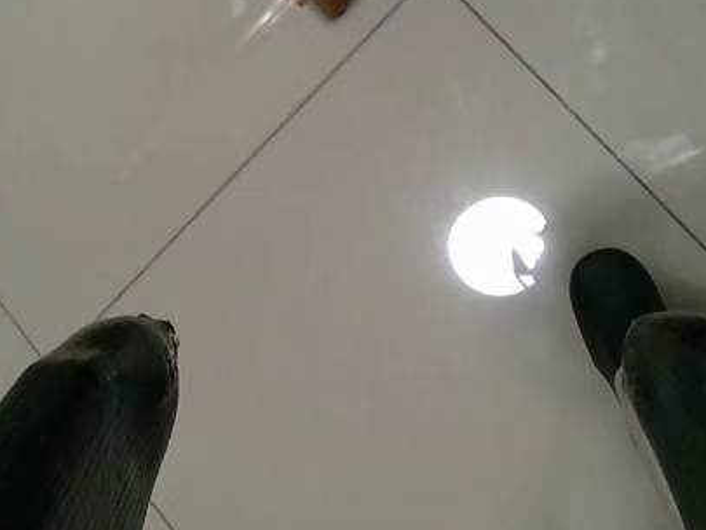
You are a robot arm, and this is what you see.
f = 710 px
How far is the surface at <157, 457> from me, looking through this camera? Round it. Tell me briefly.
Looks like 9 centimetres.
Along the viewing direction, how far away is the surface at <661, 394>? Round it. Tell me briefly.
Approximately 9 centimetres.
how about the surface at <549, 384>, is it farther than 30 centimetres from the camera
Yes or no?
Yes
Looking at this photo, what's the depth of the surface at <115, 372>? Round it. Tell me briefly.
Maybe 8 centimetres.
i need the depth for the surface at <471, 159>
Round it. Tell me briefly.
The depth is 67 centimetres.
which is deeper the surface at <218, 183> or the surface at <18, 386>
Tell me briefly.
The surface at <218, 183> sits farther back.
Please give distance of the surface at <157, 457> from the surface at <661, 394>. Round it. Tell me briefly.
Just about 7 centimetres.
